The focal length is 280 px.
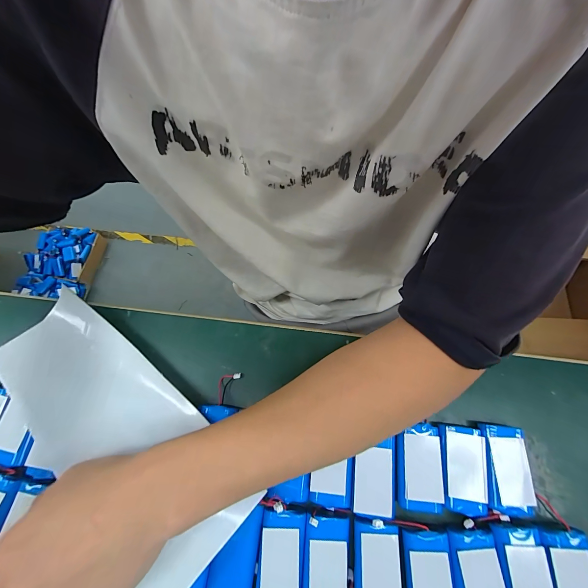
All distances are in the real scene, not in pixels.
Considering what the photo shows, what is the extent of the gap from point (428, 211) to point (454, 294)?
0.249 ft

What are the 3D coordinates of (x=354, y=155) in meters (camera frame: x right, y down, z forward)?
(0.046, -0.105, 0.215)

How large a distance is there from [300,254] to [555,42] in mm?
262

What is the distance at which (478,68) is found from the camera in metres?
0.148

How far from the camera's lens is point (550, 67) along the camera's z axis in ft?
0.452

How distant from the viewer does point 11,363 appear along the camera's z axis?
286mm

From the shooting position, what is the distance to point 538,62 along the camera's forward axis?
0.467 feet

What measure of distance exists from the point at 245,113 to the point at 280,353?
218mm

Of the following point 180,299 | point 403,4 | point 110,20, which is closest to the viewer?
point 403,4

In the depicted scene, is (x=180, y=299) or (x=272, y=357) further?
(x=180, y=299)

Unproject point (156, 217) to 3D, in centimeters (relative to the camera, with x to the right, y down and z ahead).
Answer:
(-55.9, -31.2, 115.4)

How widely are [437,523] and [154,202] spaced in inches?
50.92

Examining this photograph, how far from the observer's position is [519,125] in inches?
6.04

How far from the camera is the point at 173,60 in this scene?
18.4 centimetres

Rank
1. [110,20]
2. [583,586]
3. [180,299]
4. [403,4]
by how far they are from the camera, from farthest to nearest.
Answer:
[180,299] → [583,586] → [110,20] → [403,4]

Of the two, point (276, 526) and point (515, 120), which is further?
point (276, 526)

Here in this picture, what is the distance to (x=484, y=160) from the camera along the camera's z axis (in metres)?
0.173

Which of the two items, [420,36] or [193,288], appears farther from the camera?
[193,288]

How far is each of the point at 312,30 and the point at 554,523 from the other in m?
0.393

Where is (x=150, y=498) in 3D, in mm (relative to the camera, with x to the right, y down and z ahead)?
(-90, 128, 177)

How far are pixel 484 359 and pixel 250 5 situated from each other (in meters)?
0.244

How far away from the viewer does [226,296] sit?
1052 millimetres

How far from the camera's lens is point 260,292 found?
0.421 m
